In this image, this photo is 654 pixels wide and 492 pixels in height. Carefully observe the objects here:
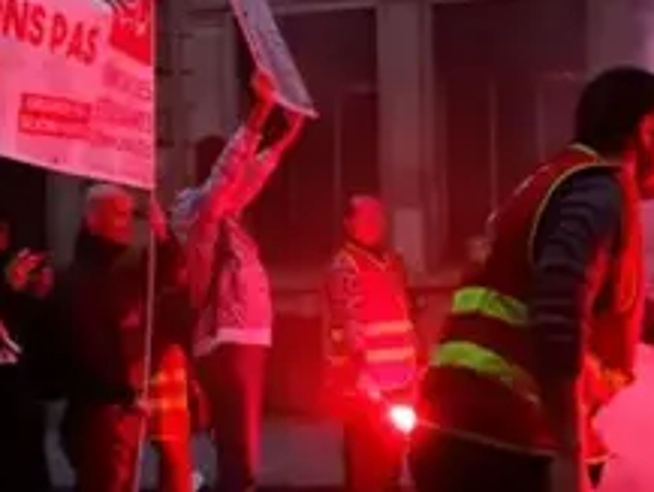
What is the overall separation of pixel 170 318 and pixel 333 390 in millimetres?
1511

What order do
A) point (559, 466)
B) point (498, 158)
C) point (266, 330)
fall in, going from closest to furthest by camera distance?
point (559, 466)
point (266, 330)
point (498, 158)

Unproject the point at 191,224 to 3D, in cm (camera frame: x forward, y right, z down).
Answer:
(817, -59, -9)

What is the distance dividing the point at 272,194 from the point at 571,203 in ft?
47.1

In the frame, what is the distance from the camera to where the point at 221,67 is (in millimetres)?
18737

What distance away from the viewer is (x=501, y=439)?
4222 mm

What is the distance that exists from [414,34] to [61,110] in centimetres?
1125

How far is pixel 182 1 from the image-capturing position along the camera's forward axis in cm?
1892

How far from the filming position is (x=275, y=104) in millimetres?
7992

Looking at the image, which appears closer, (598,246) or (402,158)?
(598,246)

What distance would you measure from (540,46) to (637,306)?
44.4ft

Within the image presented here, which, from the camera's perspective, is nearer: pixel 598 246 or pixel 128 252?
pixel 598 246

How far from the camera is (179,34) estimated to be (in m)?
18.9

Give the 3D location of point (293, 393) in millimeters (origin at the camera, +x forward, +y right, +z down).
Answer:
(17978, -318, 1421)

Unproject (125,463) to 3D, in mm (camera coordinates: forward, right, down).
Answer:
(7139, -768, 827)

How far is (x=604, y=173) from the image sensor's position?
4320 mm

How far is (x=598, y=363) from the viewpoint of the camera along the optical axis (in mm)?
4462

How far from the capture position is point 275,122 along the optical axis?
27.7ft

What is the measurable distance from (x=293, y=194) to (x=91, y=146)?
11.2 meters

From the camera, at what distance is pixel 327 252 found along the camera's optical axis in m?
18.4

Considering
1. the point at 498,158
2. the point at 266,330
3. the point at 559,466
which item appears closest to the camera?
the point at 559,466

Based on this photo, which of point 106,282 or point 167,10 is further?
point 167,10

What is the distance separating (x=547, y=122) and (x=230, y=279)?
1009 cm
